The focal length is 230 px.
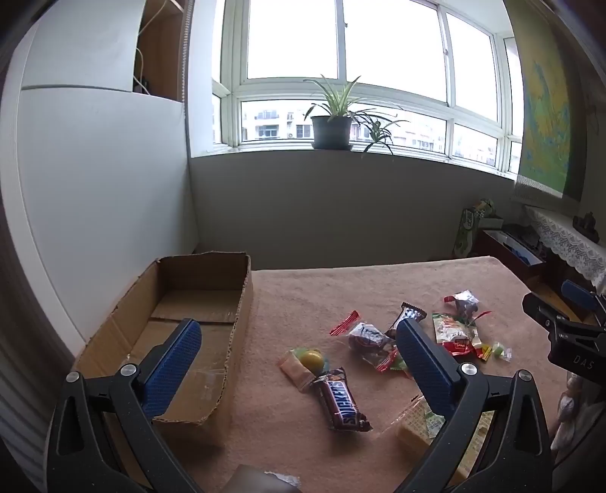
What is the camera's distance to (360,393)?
0.658 ft

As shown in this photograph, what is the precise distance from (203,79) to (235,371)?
0.982 metres

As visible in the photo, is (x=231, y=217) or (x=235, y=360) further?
(x=231, y=217)

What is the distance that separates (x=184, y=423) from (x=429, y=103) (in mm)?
1914

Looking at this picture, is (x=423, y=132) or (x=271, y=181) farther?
(x=423, y=132)

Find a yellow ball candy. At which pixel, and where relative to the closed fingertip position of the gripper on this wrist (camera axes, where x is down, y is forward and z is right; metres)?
(313,357), offset (0.078, 0.100, 0.015)

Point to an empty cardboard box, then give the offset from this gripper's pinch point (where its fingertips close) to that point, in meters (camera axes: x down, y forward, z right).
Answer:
[200,305], offset (0.044, 0.189, -0.146)

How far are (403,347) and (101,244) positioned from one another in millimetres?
450

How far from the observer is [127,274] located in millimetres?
380

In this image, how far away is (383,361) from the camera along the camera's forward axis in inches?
8.72

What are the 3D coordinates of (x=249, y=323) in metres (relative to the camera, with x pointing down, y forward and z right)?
(0.094, 0.293, -0.066)

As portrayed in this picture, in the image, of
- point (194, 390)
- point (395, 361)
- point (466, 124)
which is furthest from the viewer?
point (466, 124)

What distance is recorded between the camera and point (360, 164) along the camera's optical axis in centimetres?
73.1

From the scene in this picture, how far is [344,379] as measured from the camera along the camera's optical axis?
20.8 centimetres

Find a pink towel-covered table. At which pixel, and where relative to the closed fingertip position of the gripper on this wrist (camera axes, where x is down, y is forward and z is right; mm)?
[379, 281], offset (15, 248, 137)

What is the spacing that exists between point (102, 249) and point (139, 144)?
9.94 inches

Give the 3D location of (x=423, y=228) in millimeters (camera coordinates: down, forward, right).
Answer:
(-95, 856, 511)

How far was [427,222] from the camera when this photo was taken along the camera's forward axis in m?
0.845

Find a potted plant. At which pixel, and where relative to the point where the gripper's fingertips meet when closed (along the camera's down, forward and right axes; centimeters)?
[331, 129], offset (-43.6, 55.3, 10.9)

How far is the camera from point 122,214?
0.366 meters

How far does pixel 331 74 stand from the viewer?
1.167 m
